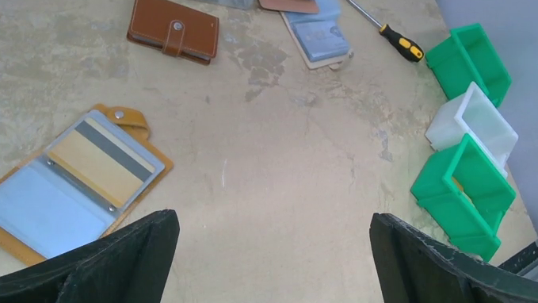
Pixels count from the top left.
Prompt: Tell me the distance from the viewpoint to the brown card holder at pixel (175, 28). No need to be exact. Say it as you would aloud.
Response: Seventeen inches.

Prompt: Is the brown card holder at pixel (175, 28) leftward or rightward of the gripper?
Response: Left.

